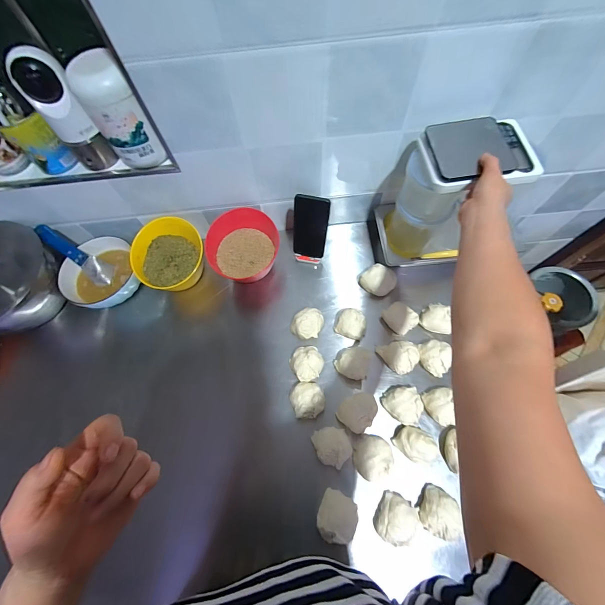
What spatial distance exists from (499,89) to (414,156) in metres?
0.160

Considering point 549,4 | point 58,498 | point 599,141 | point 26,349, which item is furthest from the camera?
point 26,349

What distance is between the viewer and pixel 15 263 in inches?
24.69

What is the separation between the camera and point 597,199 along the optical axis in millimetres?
744

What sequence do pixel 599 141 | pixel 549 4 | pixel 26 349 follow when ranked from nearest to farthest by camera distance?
1. pixel 549 4
2. pixel 599 141
3. pixel 26 349

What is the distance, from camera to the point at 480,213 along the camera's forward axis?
0.389 m

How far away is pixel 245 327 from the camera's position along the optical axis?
0.843 m

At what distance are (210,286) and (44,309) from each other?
1.168 feet

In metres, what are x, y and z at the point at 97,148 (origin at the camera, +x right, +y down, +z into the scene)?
(-0.397, -0.298, 0.542)

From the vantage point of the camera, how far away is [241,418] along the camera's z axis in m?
0.848

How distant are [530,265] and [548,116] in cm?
67.0

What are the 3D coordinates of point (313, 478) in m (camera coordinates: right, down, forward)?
(0.024, 0.393, 0.623)

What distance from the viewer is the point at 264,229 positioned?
0.654 metres

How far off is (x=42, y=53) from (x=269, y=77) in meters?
0.356

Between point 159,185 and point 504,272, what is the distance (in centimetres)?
66.0

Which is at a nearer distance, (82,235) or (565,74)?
(565,74)

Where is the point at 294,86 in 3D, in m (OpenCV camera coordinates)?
(-0.012, -0.341, 0.442)

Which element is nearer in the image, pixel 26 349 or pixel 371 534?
pixel 371 534

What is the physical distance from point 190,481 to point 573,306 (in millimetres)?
1161

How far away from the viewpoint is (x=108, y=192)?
0.614m

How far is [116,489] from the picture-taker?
0.219m

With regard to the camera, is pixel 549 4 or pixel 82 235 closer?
pixel 549 4

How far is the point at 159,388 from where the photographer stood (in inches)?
26.76
